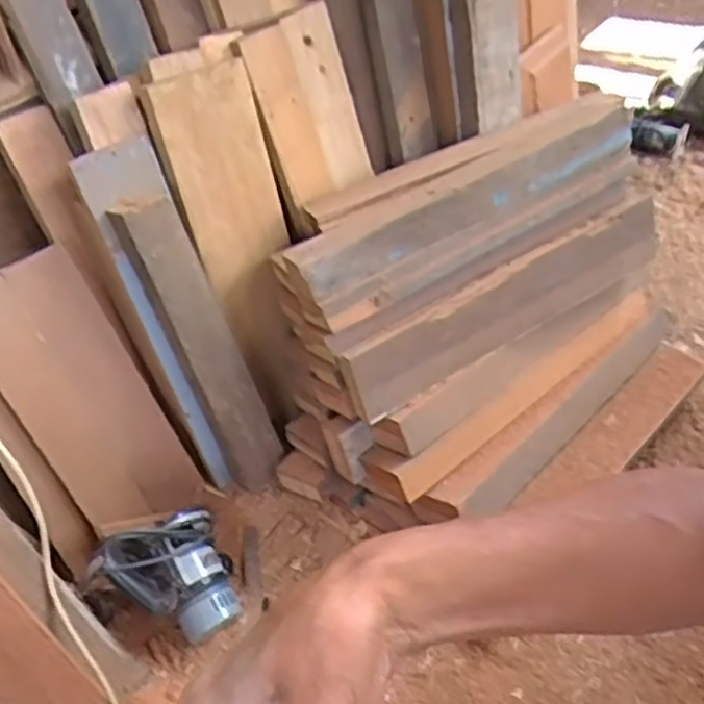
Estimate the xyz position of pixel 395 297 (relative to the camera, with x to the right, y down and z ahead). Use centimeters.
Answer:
(7.2, -9.1, 124.3)

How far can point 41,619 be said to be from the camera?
3.569 feet

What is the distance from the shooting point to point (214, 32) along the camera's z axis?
1.331 metres

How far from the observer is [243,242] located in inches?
55.31

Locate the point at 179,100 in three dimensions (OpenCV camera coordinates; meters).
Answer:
(-0.284, -0.415, 1.233)

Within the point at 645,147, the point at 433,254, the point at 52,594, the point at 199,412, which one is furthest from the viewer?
the point at 645,147

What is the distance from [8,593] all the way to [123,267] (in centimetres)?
54.4

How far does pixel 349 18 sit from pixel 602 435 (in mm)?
902

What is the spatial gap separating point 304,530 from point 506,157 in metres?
0.805

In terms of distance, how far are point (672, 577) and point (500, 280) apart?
3.081 ft

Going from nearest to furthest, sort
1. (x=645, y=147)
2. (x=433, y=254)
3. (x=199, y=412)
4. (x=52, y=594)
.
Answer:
(x=52, y=594)
(x=433, y=254)
(x=199, y=412)
(x=645, y=147)

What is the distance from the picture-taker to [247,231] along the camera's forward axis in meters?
1.401

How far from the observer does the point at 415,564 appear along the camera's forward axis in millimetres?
338

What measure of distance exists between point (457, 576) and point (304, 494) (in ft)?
3.653

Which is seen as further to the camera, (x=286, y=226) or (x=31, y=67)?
(x=286, y=226)

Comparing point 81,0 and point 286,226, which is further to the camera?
point 286,226

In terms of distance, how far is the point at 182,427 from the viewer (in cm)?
149.3

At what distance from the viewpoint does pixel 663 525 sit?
14.51 inches

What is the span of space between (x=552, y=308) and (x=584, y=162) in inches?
10.24

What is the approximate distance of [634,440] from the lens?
1.431m

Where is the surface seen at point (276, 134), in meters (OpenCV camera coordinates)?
(-0.139, -0.401, 1.382)

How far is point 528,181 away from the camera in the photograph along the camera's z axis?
1.275 meters

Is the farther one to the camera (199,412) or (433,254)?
(199,412)
